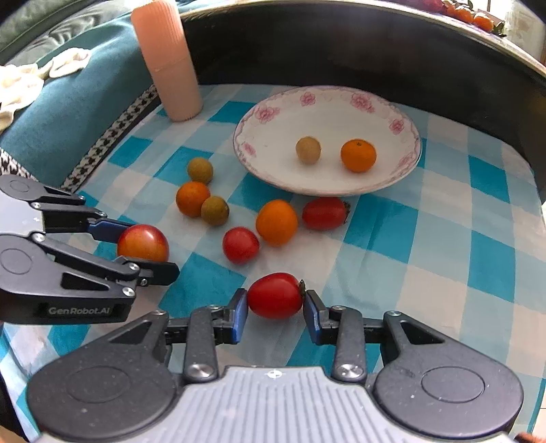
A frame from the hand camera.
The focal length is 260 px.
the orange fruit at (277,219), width 0.032 m.
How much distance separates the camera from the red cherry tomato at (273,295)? 0.134 m.
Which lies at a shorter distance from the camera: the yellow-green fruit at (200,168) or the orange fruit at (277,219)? The orange fruit.
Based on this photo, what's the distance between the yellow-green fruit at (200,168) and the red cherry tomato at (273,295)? 0.162 m.
